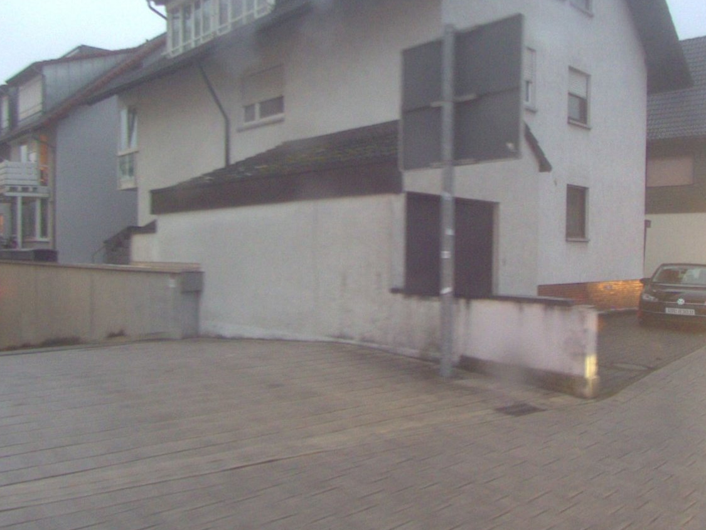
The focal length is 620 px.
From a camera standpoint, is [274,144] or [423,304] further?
[274,144]

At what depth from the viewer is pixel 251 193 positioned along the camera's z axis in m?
10.5

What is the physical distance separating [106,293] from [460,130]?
9569mm

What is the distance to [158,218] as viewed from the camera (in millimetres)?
12713

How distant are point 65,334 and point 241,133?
22.1ft

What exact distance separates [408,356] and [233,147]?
10.3 meters

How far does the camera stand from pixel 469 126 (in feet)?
23.7

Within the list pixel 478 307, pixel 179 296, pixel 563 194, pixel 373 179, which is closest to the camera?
pixel 478 307

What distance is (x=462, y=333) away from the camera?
7755 mm

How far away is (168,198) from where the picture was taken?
12.3m

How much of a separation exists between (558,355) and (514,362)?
541 millimetres

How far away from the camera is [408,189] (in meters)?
8.87

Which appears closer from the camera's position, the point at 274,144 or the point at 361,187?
the point at 361,187

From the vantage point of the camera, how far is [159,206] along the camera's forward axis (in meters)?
12.6

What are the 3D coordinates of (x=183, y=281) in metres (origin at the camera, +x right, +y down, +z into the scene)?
(-3.14, 0.30, 11.42)

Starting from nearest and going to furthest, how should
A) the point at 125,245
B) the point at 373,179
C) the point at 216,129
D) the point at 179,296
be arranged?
the point at 373,179 < the point at 179,296 < the point at 125,245 < the point at 216,129

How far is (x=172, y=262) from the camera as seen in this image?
1233 cm

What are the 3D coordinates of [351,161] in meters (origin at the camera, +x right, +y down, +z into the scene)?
(-0.03, -1.43, 8.87)

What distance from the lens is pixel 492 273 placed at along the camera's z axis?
10.6 metres

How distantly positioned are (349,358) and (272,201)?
345 centimetres

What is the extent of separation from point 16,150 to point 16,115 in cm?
262

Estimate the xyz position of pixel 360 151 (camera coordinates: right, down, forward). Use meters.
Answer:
(0.11, -1.70, 9.69)
